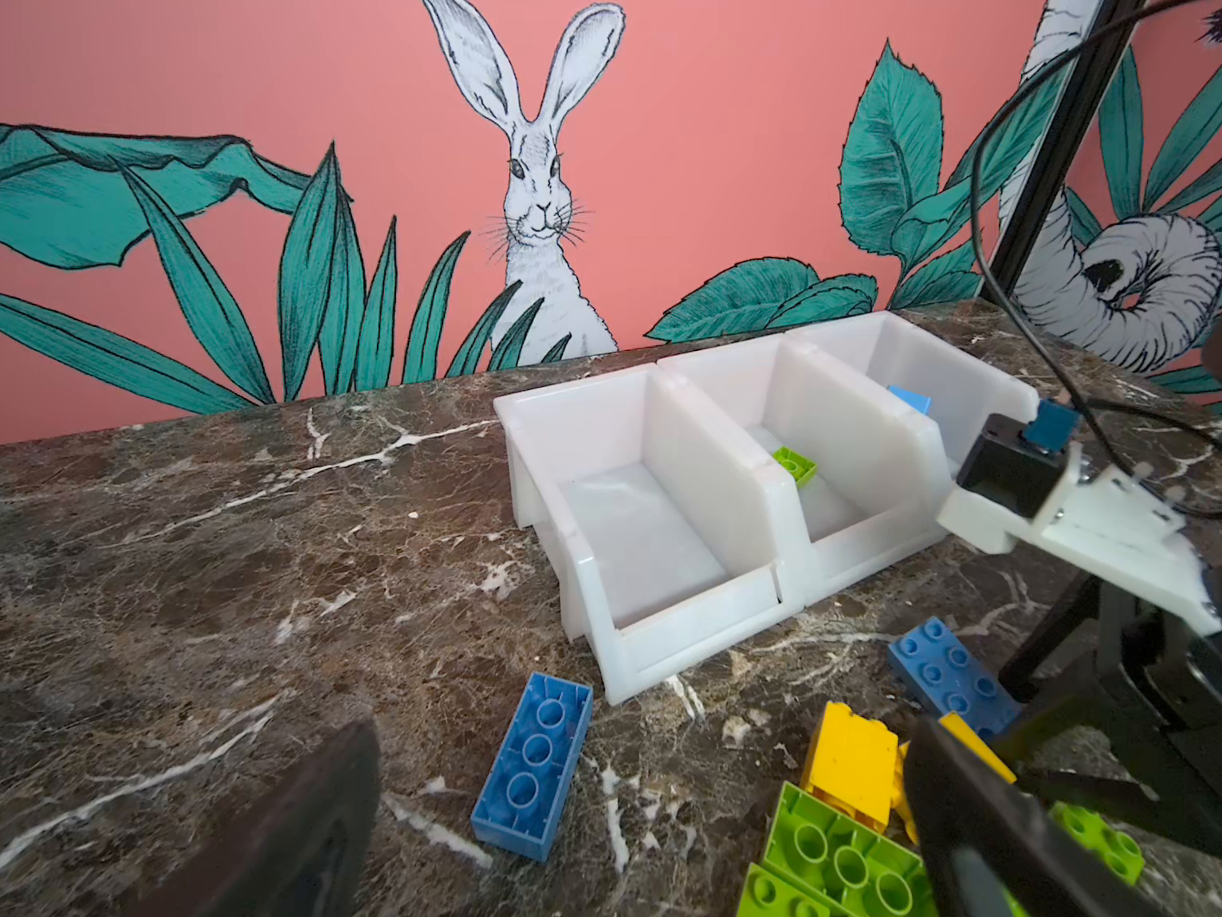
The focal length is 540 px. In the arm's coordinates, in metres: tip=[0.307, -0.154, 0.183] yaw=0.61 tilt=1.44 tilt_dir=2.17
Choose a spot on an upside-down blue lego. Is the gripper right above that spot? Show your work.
Upside-down blue lego: at (534, 763)
Going straight down, the gripper lands: below the picture
Error right in the picture ≈ -0.033 m
Error up in the picture ≈ 0.071 m
Picture right, in the arm's axes = (cos(yaw), sin(yaw)) = (cos(0.61), sin(0.61)) = (0.820, 0.573)
Picture up, in the arm's axes = (-sin(yaw), cos(yaw)) = (-0.573, 0.820)
Move = error right × picture right + error up × picture up = -0.033 × (0.820, 0.573) + 0.071 × (-0.573, 0.820) = (-0.068, 0.039) m
Target = tip + move = (0.307, -0.154) + (-0.068, 0.039) = (0.239, -0.115) m
Distance to move = √((-0.068)² + 0.039²) = 0.078 m
Lined up (within 0.02 m)? 0.078 ≥ 0.02, so no
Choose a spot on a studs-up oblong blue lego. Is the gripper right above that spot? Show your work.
Studs-up oblong blue lego: at (949, 676)
Going straight down, the gripper lands: below the picture
Error right in the picture ≈ 0.174 m
Error up in the picture ≈ 0.115 m
Picture right, in the arm's axes = (cos(yaw), sin(yaw)) = (cos(0.61), sin(0.61)) = (0.820, 0.573)
Picture up, in the arm's axes = (-sin(yaw), cos(yaw)) = (-0.573, 0.820)
Move = error right × picture right + error up × picture up = 0.174 × (0.820, 0.573) + 0.115 × (-0.573, 0.820) = (0.077, 0.194) m
Target = tip + move = (0.307, -0.154) + (0.077, 0.194) = (0.384, 0.040) m
Distance to move = √(0.077² + 0.194²) = 0.209 m
Lined up (within 0.02 m)? 0.209 ≥ 0.02, so no
